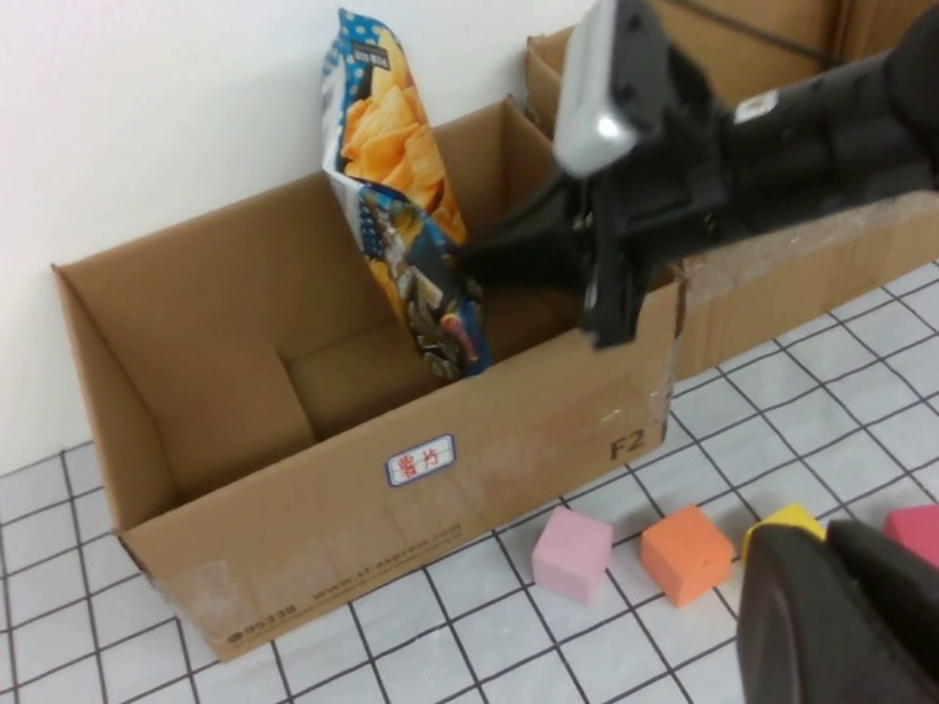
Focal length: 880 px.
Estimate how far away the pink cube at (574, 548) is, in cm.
52.1
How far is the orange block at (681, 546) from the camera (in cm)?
48.3
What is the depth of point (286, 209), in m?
0.567
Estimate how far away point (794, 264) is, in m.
0.570
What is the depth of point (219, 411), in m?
0.626
